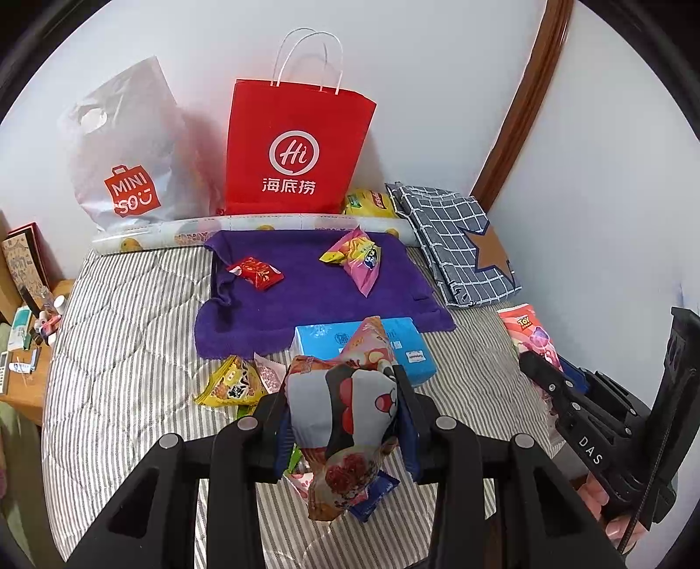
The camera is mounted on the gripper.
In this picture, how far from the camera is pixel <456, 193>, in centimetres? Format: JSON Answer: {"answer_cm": 62.3}
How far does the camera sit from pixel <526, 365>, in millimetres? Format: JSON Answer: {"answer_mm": 165}
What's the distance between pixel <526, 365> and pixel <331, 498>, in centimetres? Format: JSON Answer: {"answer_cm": 16.7}
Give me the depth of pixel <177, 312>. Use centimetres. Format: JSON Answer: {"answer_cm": 32.4}
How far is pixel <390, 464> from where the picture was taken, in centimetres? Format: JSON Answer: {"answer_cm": 27.0}
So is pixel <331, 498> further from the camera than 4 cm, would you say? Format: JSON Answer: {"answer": true}
